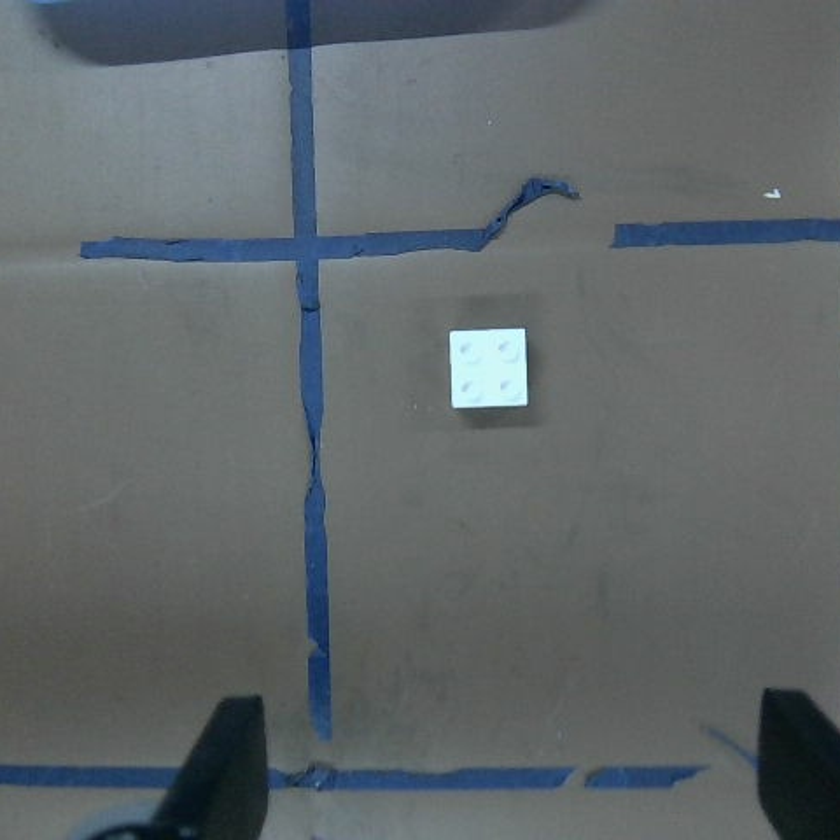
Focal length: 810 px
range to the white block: 33.7 cm
